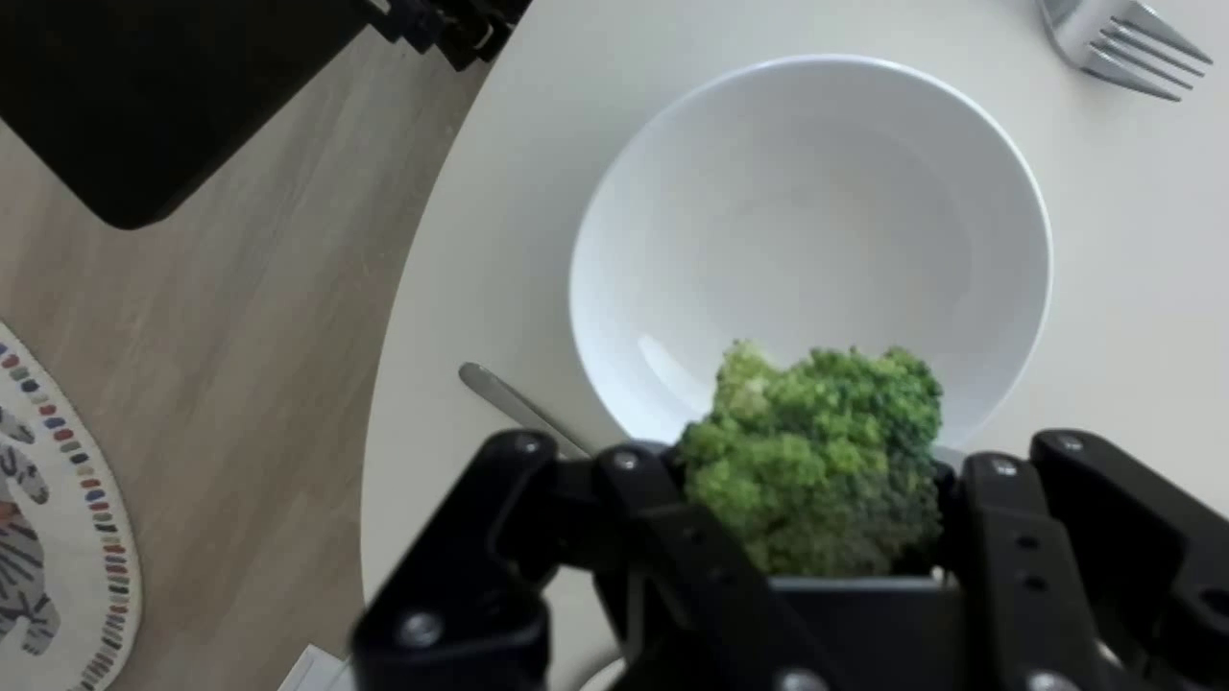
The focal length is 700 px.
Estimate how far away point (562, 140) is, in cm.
31.6
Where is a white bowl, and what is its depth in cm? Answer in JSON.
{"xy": [817, 212], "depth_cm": 30.7}
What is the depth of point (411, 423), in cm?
37.8
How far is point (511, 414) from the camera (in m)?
0.366
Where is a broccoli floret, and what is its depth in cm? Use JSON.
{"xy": [804, 454], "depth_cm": 12.3}
